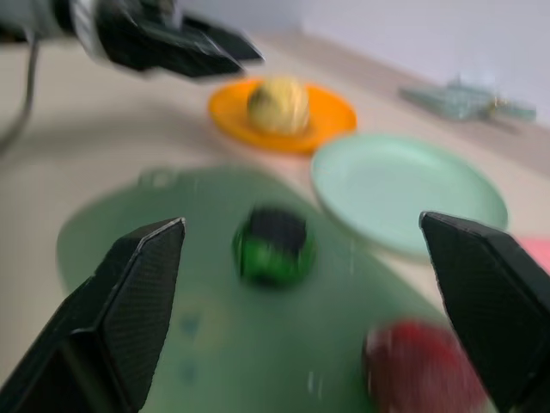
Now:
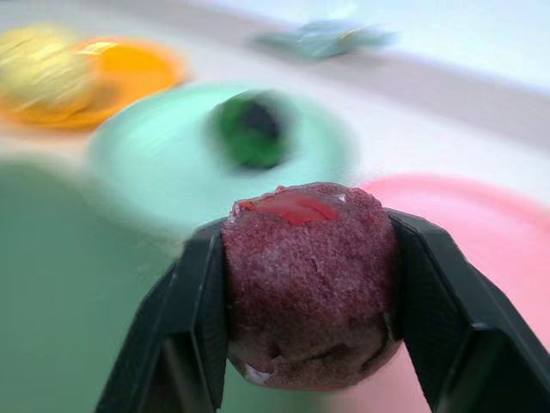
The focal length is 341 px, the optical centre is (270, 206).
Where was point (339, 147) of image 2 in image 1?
[499, 203]
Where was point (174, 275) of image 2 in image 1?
on the gripper
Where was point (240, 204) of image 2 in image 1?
moved
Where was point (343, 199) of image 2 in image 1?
moved
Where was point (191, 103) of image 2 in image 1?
[371, 145]
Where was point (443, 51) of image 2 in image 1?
out of view
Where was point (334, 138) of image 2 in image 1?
[496, 194]
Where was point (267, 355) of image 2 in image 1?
moved
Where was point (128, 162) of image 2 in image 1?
[332, 183]
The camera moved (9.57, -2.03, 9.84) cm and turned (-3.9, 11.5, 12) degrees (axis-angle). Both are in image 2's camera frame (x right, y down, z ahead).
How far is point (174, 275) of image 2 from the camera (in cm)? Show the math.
In image 1: it moves with the camera, so can't triangulate
Depth by eye ≈ 6.7 cm
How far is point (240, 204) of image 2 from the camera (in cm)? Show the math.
In image 1: it moved, so can't triangulate
Depth by eye ≈ 8.7 cm
